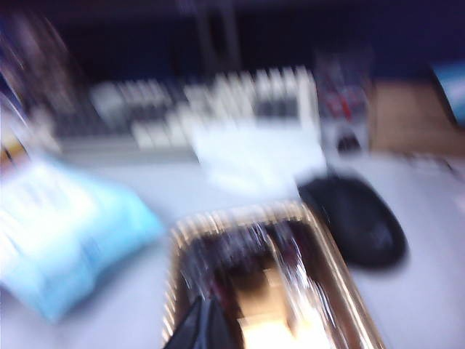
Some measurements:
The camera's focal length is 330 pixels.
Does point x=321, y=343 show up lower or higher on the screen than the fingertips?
In the 2D image, point x=321, y=343 appears lower than the fingertips.
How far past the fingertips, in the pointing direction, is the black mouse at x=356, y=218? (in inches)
6.0 inches or so.
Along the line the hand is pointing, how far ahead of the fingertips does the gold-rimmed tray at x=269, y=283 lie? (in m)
Looks like 0.120 metres.
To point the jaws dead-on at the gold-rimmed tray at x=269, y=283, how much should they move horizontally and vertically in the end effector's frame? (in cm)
Shift 3.3 centimetres to the right and 13.4 centimetres down.
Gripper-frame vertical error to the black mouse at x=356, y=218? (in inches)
The up/down offset of the black mouse at x=356, y=218 from the tool axis, in the gripper frame, is 3.6 inches down.
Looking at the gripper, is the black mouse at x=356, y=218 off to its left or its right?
I'm going with right.
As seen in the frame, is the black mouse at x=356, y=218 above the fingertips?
Yes.
